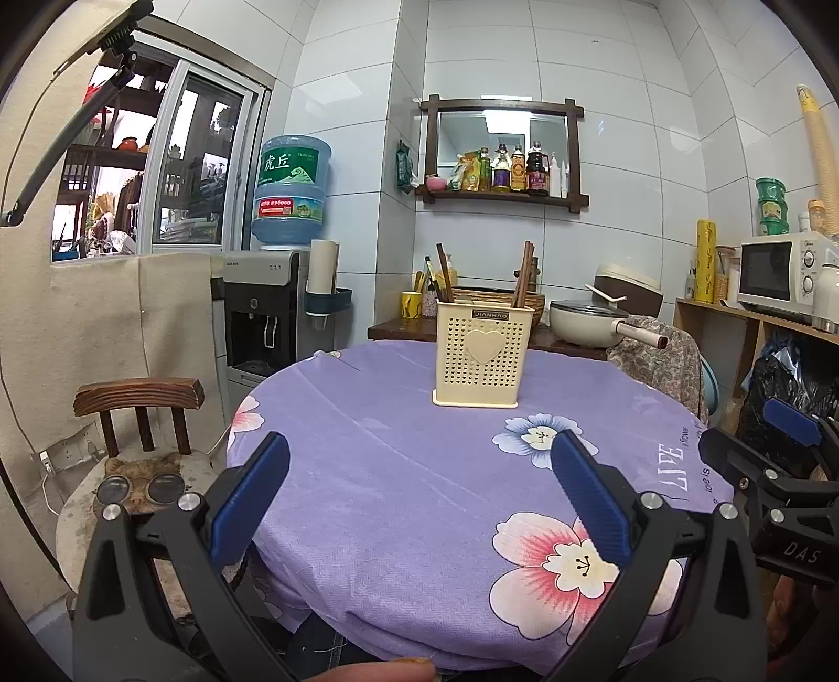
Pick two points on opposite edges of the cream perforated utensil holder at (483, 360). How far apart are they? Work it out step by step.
Physical size ≈ 13.1 cm
Edge pixels: (436, 352), (524, 357)
Apparent size = √((524 - 436)² + (357 - 352)²) = 88 px
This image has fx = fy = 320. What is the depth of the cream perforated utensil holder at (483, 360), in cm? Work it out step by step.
Depth = focal length × physical size / apparent size = 320 × 13.1 / 88 = 47.6 cm
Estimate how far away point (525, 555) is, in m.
0.19
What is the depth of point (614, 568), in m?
0.16
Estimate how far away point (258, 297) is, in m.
0.93
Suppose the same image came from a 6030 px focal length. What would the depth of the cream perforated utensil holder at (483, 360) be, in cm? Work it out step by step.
Depth = focal length × physical size / apparent size = 6030 × 13.1 / 88 = 897.6 cm
